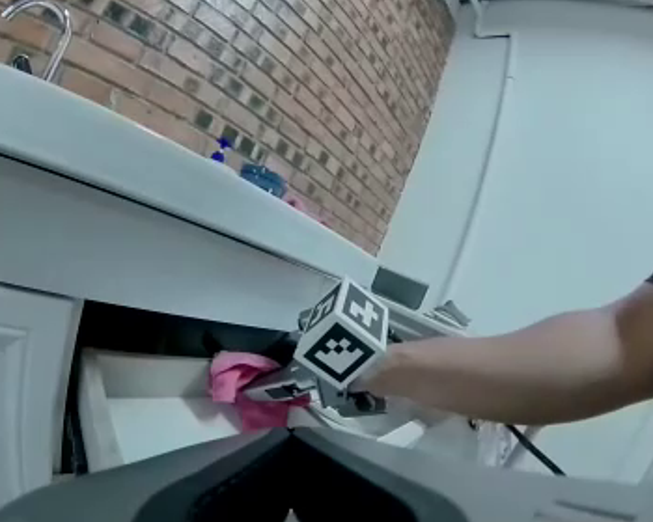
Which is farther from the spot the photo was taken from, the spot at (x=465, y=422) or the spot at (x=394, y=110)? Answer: spot at (x=394, y=110)
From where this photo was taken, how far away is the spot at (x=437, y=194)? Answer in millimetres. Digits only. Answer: 1298
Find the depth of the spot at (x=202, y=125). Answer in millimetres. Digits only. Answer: 627
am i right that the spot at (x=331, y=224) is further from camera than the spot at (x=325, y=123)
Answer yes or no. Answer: Yes.
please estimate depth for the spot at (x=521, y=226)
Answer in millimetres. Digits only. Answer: 1067
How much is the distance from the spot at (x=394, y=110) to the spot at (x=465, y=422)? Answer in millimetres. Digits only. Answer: 1188
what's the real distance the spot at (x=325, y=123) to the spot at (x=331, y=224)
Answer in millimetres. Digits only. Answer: 365
